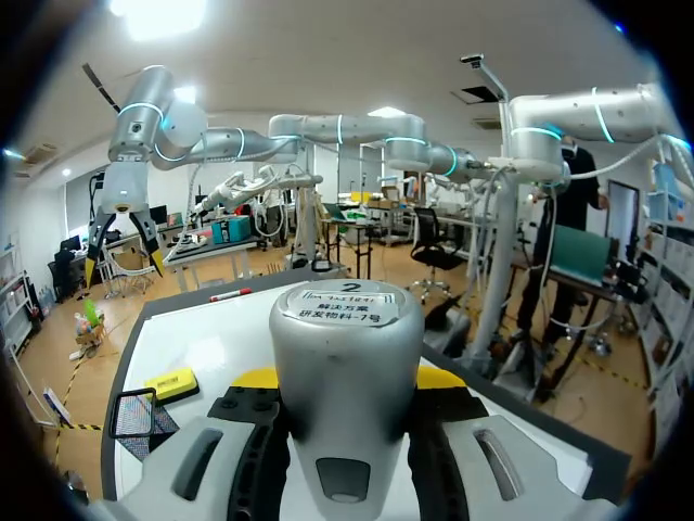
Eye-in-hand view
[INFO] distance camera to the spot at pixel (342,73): 210cm
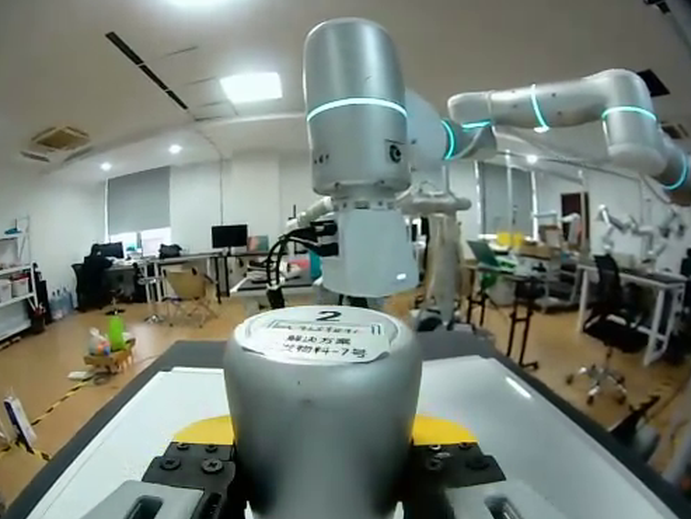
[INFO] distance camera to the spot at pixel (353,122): 24cm
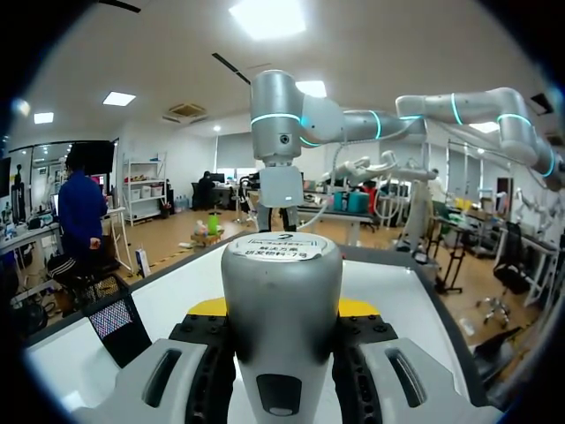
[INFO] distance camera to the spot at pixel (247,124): 455cm
